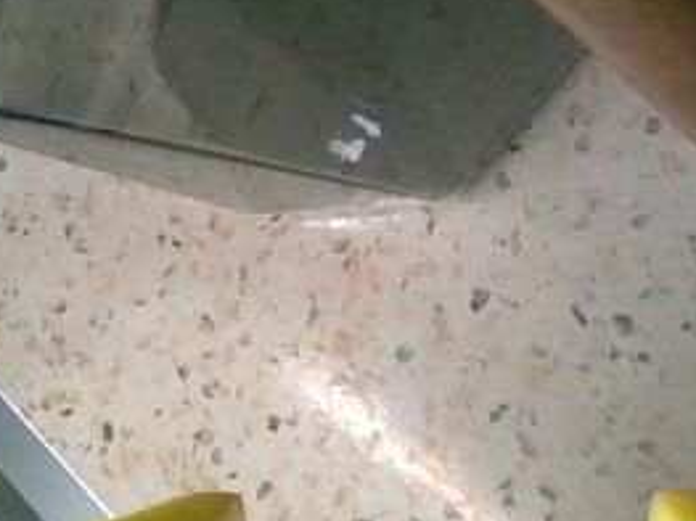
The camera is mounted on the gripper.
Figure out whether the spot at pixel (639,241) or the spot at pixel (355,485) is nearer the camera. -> the spot at pixel (639,241)
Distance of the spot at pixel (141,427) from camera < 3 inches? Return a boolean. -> false
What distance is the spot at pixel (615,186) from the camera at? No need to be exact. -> approx. 5 inches
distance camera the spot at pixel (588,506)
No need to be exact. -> approx. 5 inches
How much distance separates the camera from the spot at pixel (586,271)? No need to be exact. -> approx. 6 inches
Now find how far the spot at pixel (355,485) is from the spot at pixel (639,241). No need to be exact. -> approx. 2 inches
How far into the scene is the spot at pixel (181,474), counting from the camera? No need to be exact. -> approx. 7 inches
